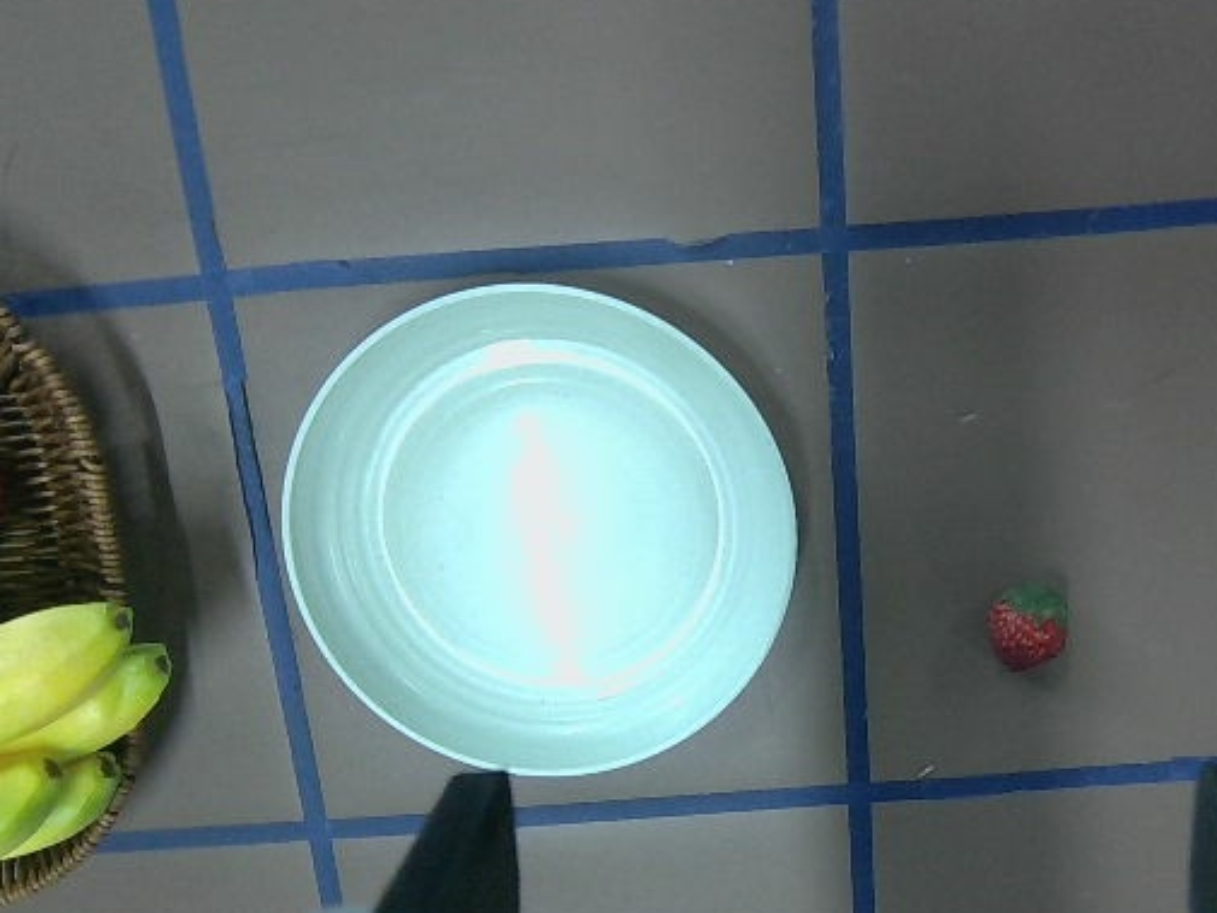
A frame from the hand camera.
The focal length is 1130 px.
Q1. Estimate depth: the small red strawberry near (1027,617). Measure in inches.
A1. 17.7 inches

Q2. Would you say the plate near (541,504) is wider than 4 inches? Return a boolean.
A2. true

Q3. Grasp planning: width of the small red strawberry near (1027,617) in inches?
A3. 1.2 inches

